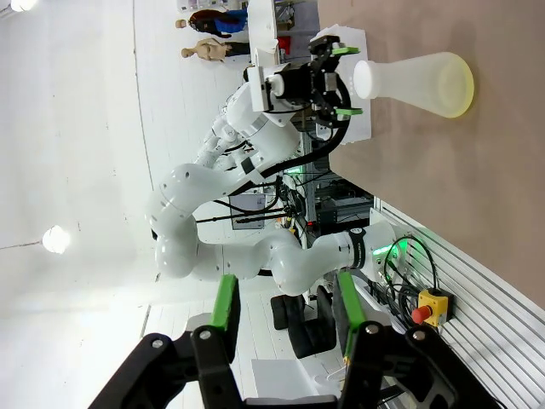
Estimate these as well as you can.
For this image, determine the depth of the flask located at (421, 81). In meters, please. A rough figure will do. Format: JSON
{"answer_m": 0.3}
For this image, determine the depth of pixel (73, 311). In meters, please. A rough figure will do. Format: JSON
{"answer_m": 3.1}
Range to pixel (117, 299) in meters? A rough figure will do. Format: JSON
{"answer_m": 3.4}
Pixel (518, 189) further away than pixel (231, 15)? Format: JSON
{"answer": false}
Let me know the depth of pixel (200, 123). In meters, please. A rough figure will do. Format: JSON
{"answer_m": 4.1}
Please report the distance between the lens and pixel (180, 103). In meters, please. A rough figure will do. Format: JSON
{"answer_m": 4.0}
distance camera pixel (265, 254)
In meters, please. A rough figure will do. Format: JSON
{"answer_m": 0.9}
